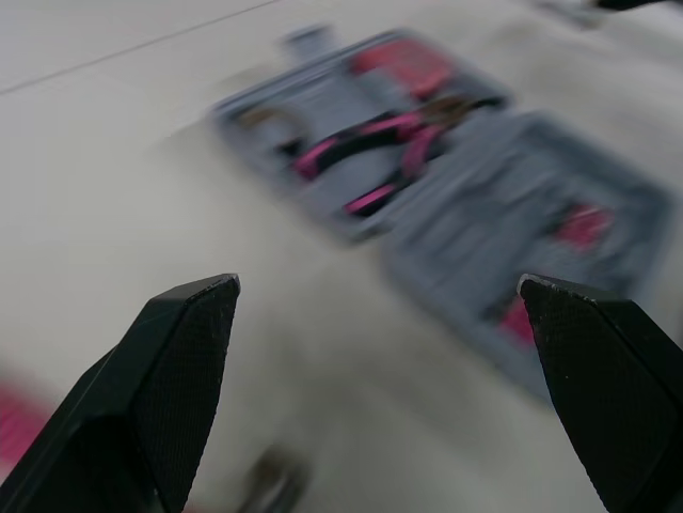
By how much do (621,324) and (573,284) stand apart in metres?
0.021

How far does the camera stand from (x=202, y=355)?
0.077 m

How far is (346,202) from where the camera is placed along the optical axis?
0.744 feet

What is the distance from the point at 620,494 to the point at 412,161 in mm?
211

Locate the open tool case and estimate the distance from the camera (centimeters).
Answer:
[599, 192], 26.8 centimeters

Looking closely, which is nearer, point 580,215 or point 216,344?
point 216,344

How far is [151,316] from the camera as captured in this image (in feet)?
0.229

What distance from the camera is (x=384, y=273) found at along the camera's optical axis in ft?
0.705

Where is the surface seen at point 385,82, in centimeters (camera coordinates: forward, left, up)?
(30.0, -3.0, 12.3)

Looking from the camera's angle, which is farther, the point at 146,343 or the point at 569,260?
the point at 569,260

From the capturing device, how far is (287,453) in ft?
0.504

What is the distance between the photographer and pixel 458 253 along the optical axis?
225 millimetres

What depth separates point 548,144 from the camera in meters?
0.295

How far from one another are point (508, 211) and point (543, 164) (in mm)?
59

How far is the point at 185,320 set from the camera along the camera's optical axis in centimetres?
7.0

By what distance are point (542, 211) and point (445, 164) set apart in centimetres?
6.6

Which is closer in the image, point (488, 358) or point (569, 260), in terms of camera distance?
point (488, 358)

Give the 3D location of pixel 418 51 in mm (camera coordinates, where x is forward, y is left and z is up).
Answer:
(322, -58, 156)
